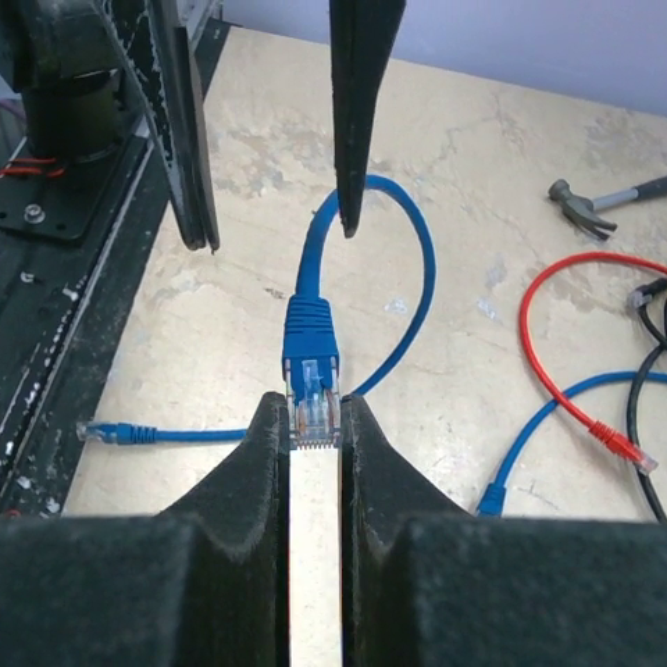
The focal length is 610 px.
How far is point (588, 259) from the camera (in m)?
0.50
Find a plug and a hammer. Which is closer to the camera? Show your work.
Plug: at (310, 339), depth: about 14.0 cm
Hammer: at (580, 207), depth: about 51.5 cm
Comparison: 14.0 < 51.5
Closer to the camera: plug
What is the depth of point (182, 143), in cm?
14.6
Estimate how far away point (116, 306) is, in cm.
39.8
